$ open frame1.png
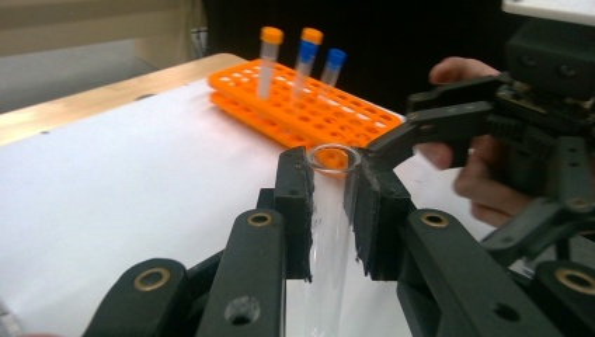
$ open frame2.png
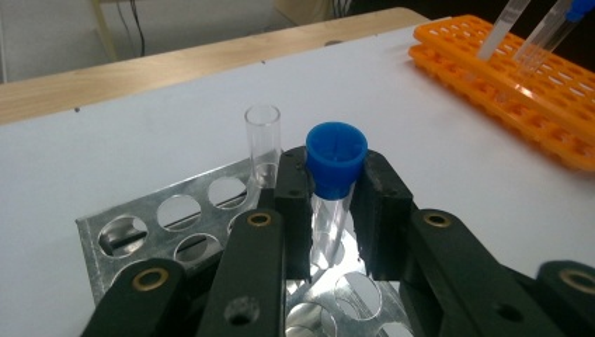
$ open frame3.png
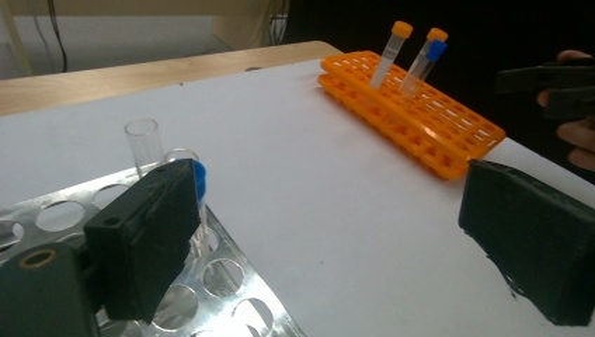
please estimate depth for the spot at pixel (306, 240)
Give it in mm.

256 mm

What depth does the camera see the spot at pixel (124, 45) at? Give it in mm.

1749 mm

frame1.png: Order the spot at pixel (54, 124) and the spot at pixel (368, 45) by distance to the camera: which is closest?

The spot at pixel (54, 124)

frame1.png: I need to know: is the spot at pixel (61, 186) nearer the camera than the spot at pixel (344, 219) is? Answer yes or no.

No

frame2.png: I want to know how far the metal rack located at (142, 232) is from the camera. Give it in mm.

127 mm

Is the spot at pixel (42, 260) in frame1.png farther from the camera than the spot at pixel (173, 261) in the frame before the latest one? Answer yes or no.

Yes

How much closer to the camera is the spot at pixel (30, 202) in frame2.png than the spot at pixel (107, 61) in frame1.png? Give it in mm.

1733 mm

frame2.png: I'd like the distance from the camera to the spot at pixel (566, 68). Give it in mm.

347 mm

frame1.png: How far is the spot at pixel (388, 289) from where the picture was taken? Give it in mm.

256 mm

